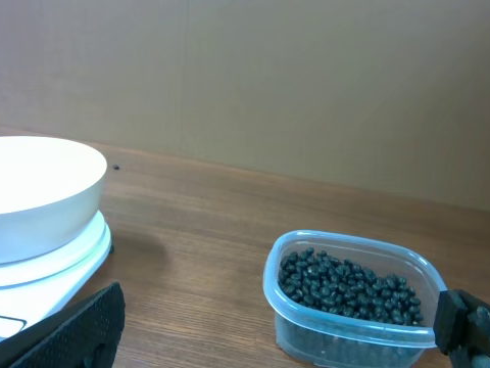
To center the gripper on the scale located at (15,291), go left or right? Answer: left
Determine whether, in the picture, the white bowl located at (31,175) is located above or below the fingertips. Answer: above
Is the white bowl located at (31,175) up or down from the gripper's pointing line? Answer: down
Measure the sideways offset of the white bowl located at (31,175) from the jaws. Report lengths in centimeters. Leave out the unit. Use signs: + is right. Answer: -29.4
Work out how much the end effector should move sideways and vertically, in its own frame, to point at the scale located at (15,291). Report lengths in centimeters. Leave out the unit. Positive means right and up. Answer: [-23.1, -12.9]
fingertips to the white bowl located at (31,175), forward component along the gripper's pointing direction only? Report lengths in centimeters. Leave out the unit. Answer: 27.2
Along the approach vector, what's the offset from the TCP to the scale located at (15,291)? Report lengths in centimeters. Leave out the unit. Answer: 14.2
